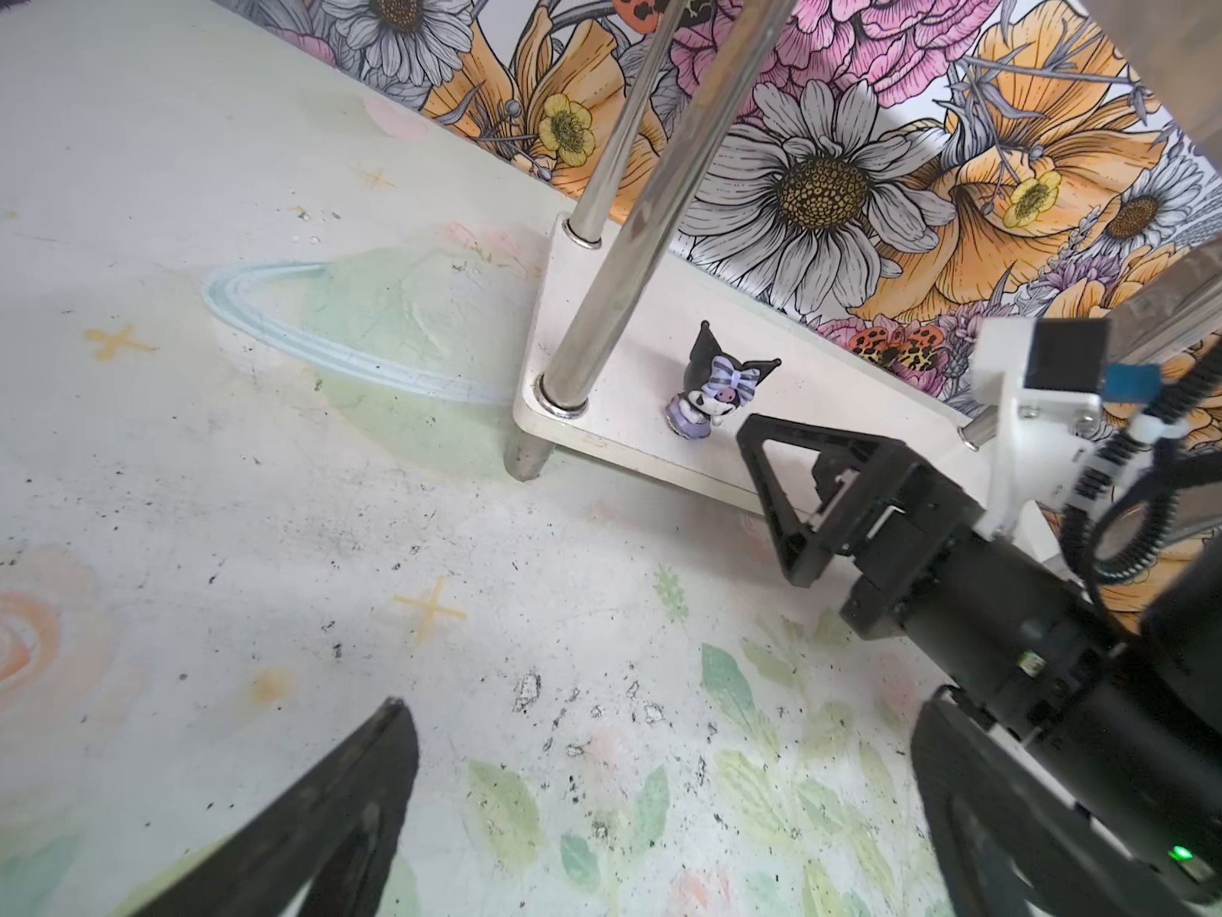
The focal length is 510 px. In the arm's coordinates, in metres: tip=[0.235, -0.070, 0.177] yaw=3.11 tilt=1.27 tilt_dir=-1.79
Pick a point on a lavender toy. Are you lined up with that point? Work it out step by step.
Lavender toy: at (721, 380)
Going straight down, the gripper lands at: (445, 858)
Gap right in the picture ≈ 0.063 m
Gap up in the picture ≈ 0.181 m
Picture right, in the arm's axes = (cos(yaw), sin(yaw)) = (cos(3.11), sin(3.11)) = (-1.000, 0.032)
Picture up, in the arm's axes = (-sin(yaw), cos(yaw)) = (-0.032, -1.000)
Move = gap right × picture right + gap up × picture up = 0.063 × (-1.000, 0.032) + 0.181 × (-0.032, -1.000) = (-0.069, -0.179) m
Target = tip + move = (0.235, -0.070) + (-0.069, -0.179) = (0.166, -0.249) m
Distance to move = √((-0.069)² + (-0.179)²) = 0.192 m
Lined up (within 0.02 m)? 0.192 ≥ 0.02, so no
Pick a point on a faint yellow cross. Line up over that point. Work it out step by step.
Faint yellow cross: at (115, 341)
Going straight down, the gripper lands at: (445, 858)
Gap right in the picture ≈ -0.198 m
Gap up in the picture ≈ 0.171 m
Picture right, in the arm's axes = (cos(yaw), sin(yaw)) = (cos(3.11), sin(3.11)) = (-1.000, 0.032)
Picture up, in the arm's axes = (-sin(yaw), cos(yaw)) = (-0.032, -1.000)
Move = gap right × picture right + gap up × picture up = -0.198 × (-1.000, 0.032) + 0.171 × (-0.032, -1.000) = (0.193, -0.177) m
Target = tip + move = (0.235, -0.070) + (0.193, -0.177) = (0.428, -0.247) m
Distance to move = √(0.193² + (-0.177)²) = 0.262 m
Lined up before the move (within 0.02 m)? 0.262 ≥ 0.02, so no
